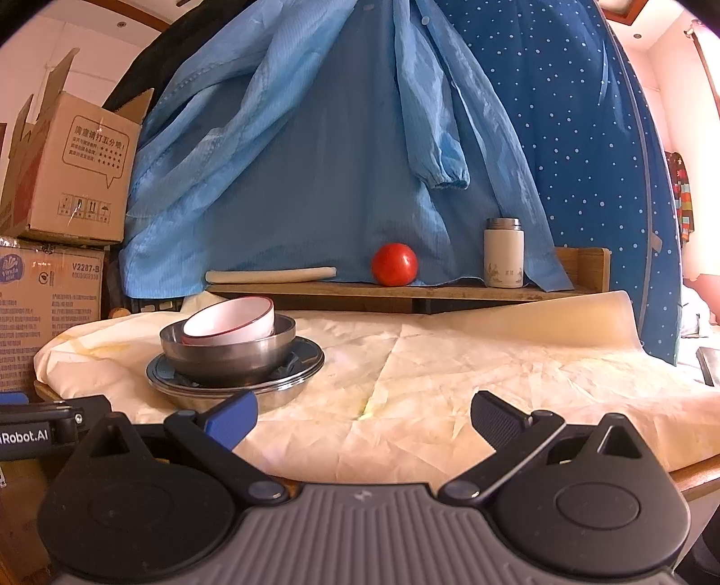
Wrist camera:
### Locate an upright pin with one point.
I can't spot any upright pin.

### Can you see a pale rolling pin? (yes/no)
yes

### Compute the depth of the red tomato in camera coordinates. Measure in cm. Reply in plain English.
I'd estimate 49.6 centimeters.

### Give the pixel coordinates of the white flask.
(504, 254)

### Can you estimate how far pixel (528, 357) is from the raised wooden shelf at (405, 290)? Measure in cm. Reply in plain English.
Around 20.8 centimeters.

